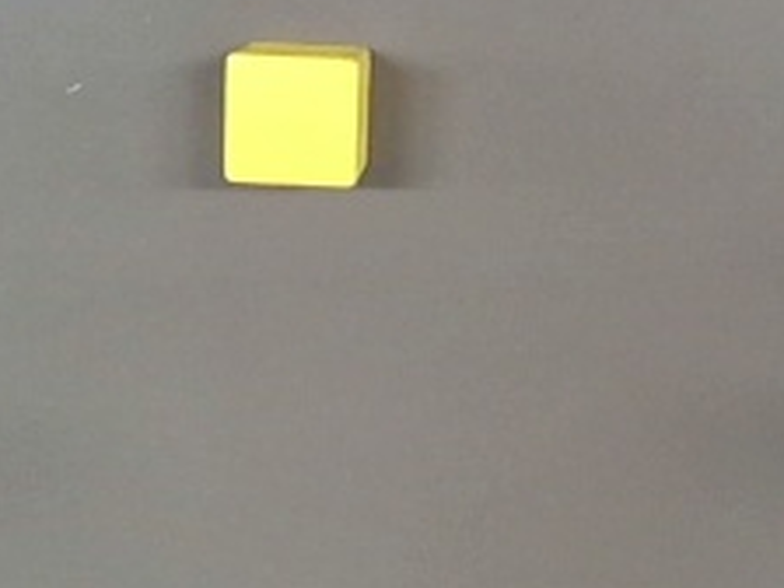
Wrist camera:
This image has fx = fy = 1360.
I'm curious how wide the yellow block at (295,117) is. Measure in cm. It's about 5.6 cm across.
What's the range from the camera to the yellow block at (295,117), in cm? About 51.1 cm from the camera.
